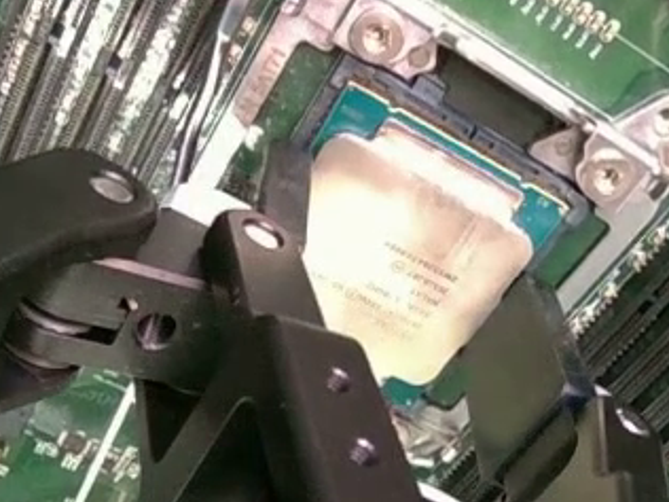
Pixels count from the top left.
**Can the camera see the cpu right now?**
yep

